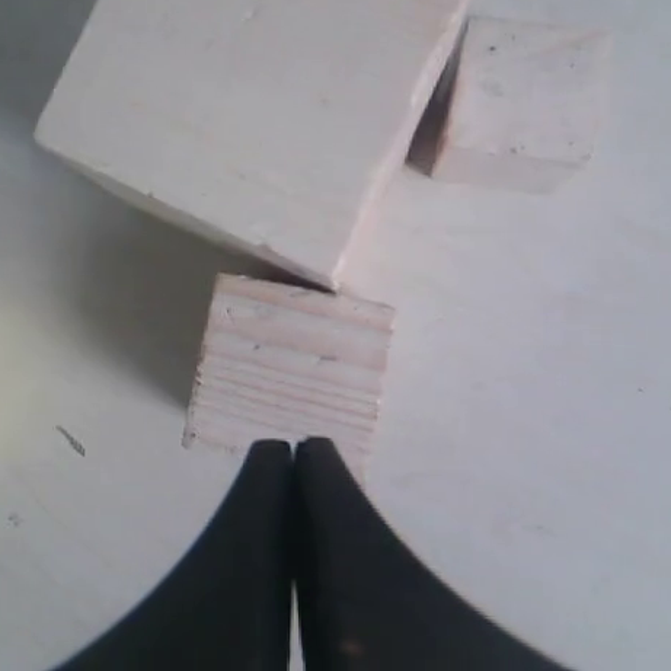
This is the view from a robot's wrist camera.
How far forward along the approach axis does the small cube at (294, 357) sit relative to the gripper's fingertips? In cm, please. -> 7.4 cm more.
